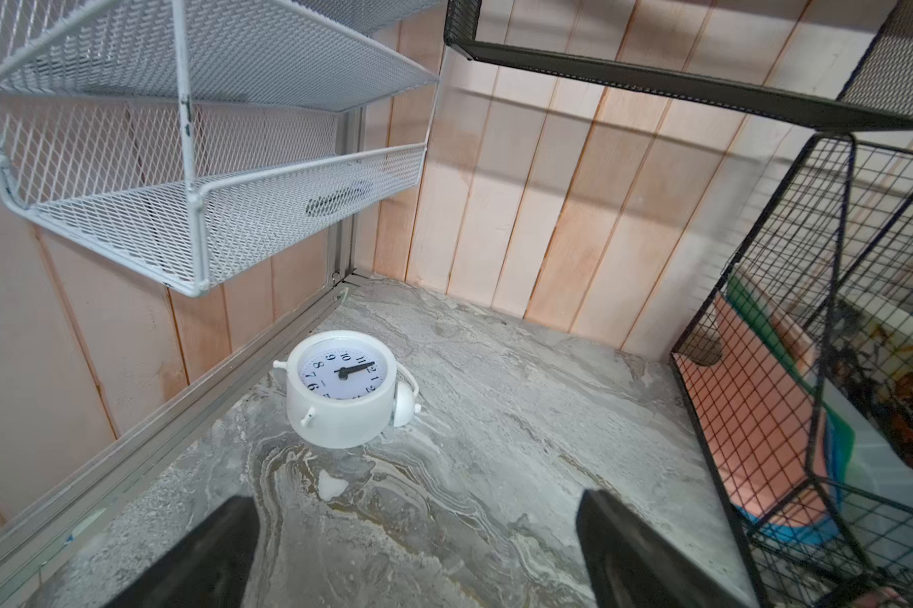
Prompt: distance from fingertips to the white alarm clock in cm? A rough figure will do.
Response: 17 cm

